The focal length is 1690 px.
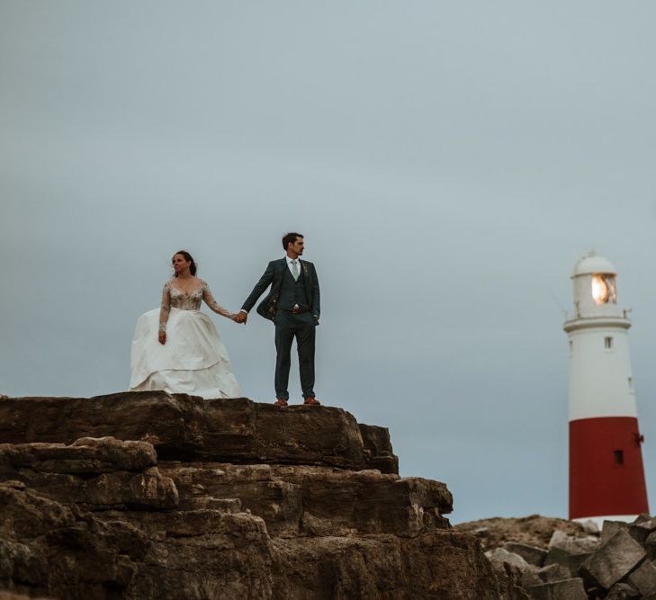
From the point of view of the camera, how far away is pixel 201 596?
744 inches

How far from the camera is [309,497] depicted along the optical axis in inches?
874

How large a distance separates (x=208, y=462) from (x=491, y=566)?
4.61m

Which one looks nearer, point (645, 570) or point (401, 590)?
point (401, 590)

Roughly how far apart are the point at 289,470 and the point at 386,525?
58.7 inches

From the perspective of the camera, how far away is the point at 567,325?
50750 millimetres

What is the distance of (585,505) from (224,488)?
28.1 meters

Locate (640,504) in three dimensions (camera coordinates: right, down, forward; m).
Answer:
(8.84, 5.78, 47.91)

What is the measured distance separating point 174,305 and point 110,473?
18.0 feet

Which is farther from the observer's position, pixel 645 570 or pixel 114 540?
pixel 645 570

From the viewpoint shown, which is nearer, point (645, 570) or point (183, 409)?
point (183, 409)

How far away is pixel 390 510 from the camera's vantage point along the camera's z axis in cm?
2253

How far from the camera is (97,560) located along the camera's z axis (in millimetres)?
18047

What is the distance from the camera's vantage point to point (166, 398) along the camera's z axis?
70.9 ft

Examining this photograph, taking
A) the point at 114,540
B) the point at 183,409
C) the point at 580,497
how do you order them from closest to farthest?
the point at 114,540
the point at 183,409
the point at 580,497

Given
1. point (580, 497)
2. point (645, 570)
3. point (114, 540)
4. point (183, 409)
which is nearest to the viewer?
point (114, 540)

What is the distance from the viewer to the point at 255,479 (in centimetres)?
2164

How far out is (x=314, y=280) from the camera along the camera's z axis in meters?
23.9

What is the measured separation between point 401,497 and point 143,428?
370 cm

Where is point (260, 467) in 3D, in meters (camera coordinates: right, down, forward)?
(-0.87, 2.16, 21.86)

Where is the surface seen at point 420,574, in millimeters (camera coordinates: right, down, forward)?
(1229, 3639, 22438)

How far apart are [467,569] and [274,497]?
3.24m

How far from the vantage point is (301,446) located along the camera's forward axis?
74.6 feet
